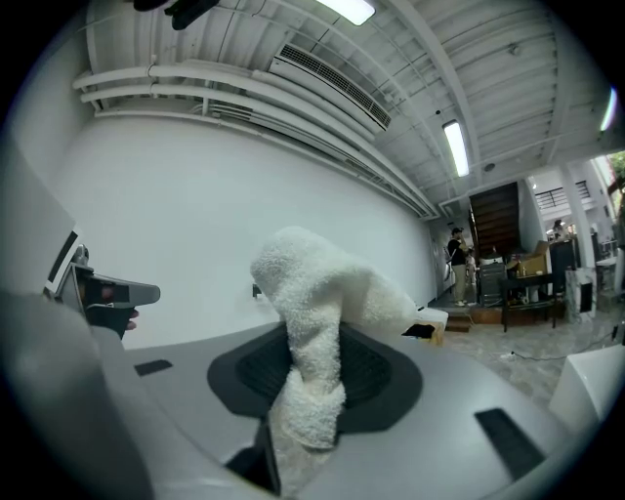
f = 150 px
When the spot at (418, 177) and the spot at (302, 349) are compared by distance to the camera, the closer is the spot at (302, 349).
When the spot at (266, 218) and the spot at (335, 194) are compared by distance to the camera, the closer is the spot at (266, 218).
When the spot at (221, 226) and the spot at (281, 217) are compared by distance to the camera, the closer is the spot at (221, 226).
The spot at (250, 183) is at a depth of 1.116 m.
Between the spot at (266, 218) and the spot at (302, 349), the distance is 1.184 m.
